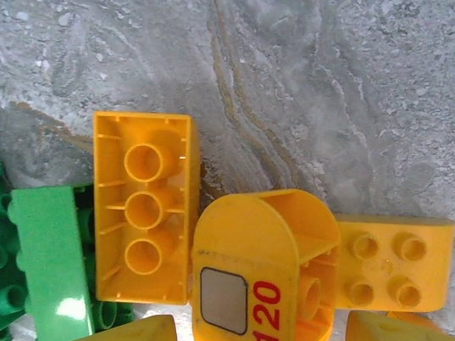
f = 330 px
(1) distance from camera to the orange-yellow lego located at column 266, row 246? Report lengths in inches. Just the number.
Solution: 3.4
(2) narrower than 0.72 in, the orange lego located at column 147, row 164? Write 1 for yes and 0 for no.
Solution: 0
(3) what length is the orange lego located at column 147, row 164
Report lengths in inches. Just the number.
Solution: 2.5
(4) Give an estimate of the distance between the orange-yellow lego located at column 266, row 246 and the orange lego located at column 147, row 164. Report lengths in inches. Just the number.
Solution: 2.1
